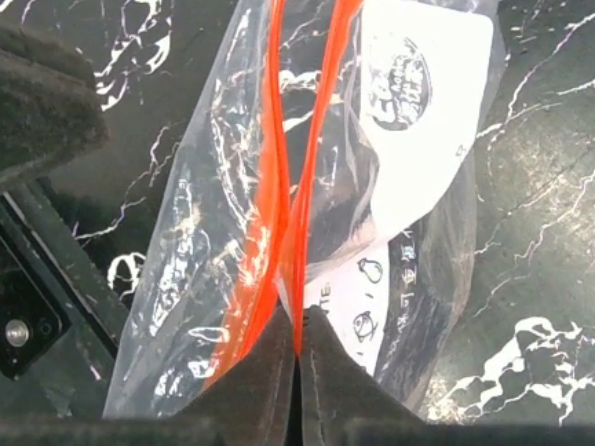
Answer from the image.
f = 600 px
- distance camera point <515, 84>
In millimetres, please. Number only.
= 343
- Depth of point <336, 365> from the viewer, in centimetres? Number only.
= 10.3
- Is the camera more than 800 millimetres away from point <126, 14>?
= Nope
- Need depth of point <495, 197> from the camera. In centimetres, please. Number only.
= 34.7
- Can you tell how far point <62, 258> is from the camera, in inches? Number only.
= 17.5
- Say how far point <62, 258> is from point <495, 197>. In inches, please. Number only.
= 12.1
